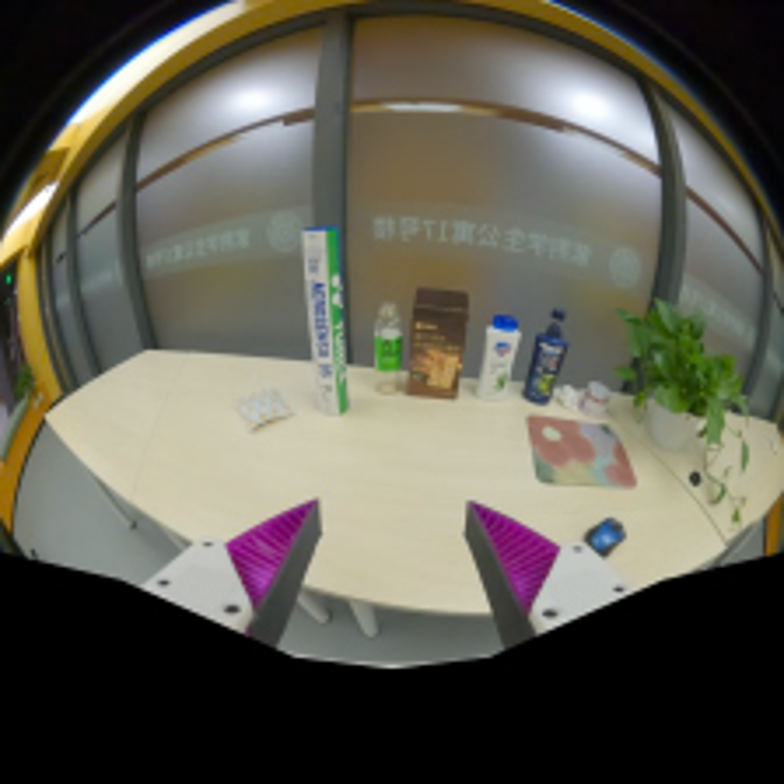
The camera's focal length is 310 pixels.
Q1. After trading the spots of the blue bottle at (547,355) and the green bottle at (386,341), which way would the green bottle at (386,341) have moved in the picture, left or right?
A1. Right.

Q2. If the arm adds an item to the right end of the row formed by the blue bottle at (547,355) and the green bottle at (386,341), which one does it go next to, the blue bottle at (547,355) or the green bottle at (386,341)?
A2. The blue bottle.

